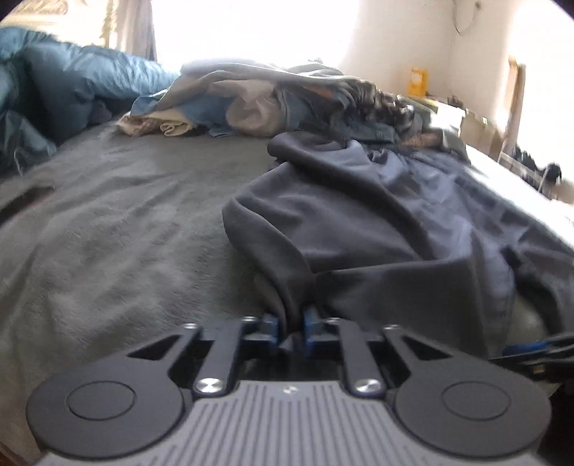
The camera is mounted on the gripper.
Please tell me the depth of the spot at pixel column 271, row 256 as seen from the camera.
1: 9.3 cm
2: 14.8 cm
2
camera to the spot at pixel column 169, row 293 distance pls
1: 15.6 cm
2: 8.0 cm
1
Which sits further from the lens, the spot at pixel column 422, row 103 or the spot at pixel column 308, row 439?
1: the spot at pixel column 308, row 439
2: the spot at pixel column 422, row 103
2
